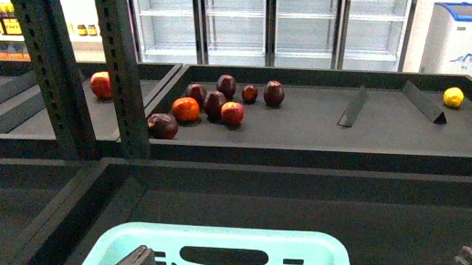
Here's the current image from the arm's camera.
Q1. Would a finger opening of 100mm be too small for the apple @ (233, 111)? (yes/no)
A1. no

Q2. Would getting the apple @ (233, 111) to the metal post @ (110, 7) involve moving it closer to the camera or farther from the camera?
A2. closer

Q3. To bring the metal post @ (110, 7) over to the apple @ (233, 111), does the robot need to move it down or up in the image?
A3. down

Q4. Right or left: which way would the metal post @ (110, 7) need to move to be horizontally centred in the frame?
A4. right

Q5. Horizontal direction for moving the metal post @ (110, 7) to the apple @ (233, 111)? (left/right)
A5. right

